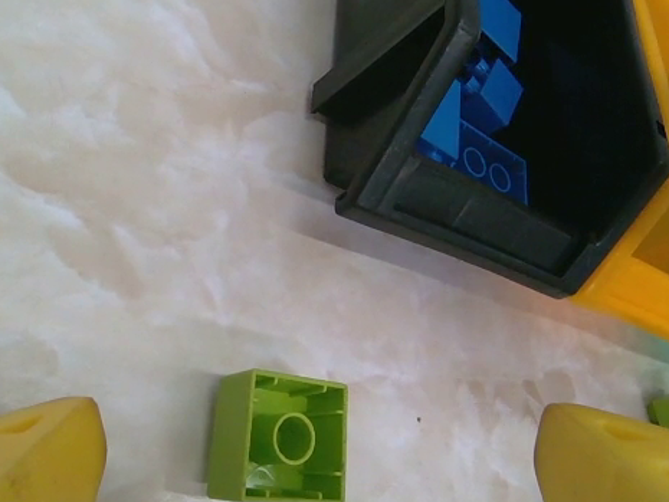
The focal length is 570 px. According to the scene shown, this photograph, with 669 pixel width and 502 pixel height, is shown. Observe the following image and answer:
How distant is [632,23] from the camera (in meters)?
0.24

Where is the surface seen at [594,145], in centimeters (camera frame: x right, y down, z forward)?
(11.0, -4.5, 24.0)

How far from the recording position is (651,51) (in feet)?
0.80

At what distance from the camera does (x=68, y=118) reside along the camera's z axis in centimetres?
16.0

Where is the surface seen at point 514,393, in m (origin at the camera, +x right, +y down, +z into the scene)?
(0.077, 0.061, 0.247)

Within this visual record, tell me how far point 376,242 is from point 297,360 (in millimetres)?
61

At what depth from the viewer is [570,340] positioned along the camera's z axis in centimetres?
28.6

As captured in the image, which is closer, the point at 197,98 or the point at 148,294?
the point at 148,294

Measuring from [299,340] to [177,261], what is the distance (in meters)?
0.05

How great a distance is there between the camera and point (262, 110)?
206mm

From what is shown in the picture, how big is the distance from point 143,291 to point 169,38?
9.0cm

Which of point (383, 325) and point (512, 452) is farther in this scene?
point (512, 452)

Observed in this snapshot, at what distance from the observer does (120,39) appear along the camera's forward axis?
0.583 ft

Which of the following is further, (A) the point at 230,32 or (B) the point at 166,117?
(A) the point at 230,32

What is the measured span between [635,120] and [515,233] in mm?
72

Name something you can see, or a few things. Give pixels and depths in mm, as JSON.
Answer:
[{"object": "green brick", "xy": [278, 436], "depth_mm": 157}]

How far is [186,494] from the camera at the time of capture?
152 mm

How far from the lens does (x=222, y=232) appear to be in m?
0.18
